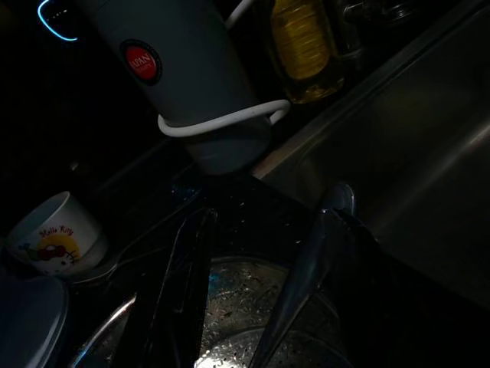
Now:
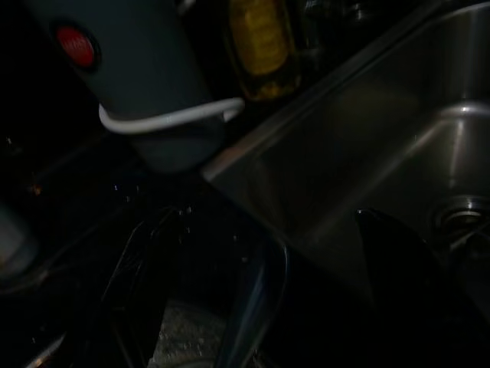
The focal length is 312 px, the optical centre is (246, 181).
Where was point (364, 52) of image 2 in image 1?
[408, 48]
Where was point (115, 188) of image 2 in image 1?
[173, 191]
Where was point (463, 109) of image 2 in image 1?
out of view
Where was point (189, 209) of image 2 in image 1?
[242, 204]
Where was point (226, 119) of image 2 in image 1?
[272, 121]
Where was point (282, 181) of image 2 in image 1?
[330, 179]
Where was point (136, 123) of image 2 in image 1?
[191, 127]
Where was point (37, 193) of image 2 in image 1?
[107, 198]
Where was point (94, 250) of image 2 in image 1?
[156, 245]
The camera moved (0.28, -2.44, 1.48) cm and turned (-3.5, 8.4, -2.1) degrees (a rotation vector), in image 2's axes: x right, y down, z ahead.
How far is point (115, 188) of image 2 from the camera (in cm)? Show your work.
In image 1: (173, 191)
Lens distortion: small
Corrected for the turn = (173, 191) rotated by (3.5, -8.4, 2.1) degrees = (123, 168)
Parallax in y = 168 − 188 = -20 px
Pixels from centre = 168 − 181 = -13 px
Depth = (focal length × move down − pixels from centre × move ahead) / parallax = (312 × (-2.44) − (-13) × 1.48) / (-20) = (-761.28 − (-19.24)) / (-20) = -742.04 / (-20) = 37.1 cm
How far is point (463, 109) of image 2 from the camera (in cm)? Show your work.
In image 1: out of view, so can't triangulate
Depth by eye ≈ 53.3 cm
